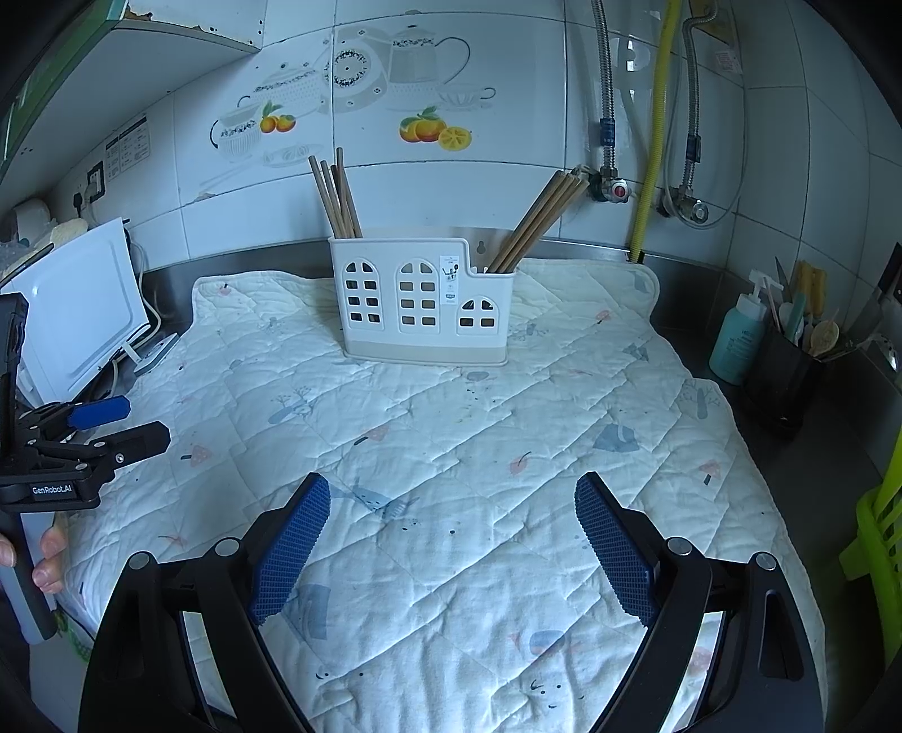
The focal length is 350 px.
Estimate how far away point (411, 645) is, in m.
0.154
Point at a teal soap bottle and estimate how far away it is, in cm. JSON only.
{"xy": [740, 334], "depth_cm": 33.8}
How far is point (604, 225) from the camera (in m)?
0.447
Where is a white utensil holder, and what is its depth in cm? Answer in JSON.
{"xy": [415, 299], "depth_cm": 34.8}
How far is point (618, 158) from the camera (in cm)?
38.1
